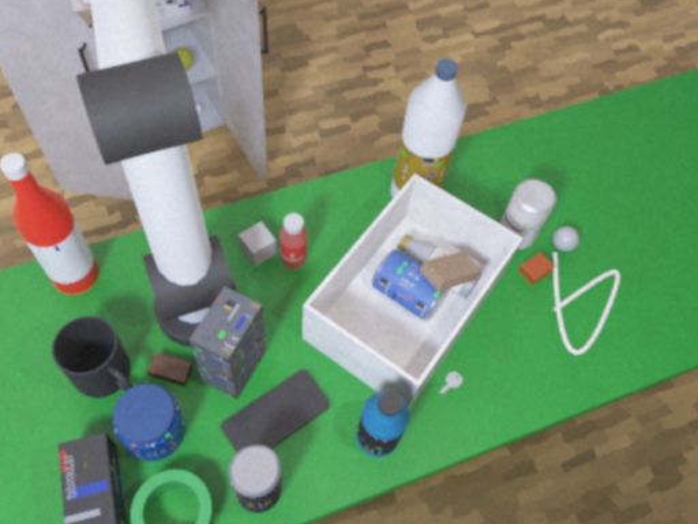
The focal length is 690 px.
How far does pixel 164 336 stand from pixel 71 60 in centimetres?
88.1

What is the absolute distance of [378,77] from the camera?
2460 mm

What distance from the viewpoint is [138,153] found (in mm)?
762

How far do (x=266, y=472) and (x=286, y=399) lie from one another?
6.98 inches

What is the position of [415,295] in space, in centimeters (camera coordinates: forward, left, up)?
(108.8, -10.3, -5.2)

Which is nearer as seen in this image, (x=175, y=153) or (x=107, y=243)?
(x=175, y=153)

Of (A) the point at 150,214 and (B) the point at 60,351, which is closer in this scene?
(A) the point at 150,214

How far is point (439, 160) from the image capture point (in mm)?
1122

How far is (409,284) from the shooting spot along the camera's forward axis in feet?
3.576

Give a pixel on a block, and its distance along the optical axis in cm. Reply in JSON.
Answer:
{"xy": [536, 269], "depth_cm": 117.8}

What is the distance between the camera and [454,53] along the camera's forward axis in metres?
2.540

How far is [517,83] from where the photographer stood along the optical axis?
2486 mm

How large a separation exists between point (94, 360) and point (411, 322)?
50.2cm

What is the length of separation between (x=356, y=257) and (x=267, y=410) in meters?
0.271

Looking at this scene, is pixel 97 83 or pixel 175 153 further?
pixel 175 153

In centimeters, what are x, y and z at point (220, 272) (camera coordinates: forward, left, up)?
(98.8, 18.4, -1.5)

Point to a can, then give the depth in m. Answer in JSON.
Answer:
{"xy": [408, 285], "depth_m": 1.090}

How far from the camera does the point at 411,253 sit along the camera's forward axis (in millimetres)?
1160

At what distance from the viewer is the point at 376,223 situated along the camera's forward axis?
1085mm

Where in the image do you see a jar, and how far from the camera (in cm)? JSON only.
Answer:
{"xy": [149, 422], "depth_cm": 93.3}
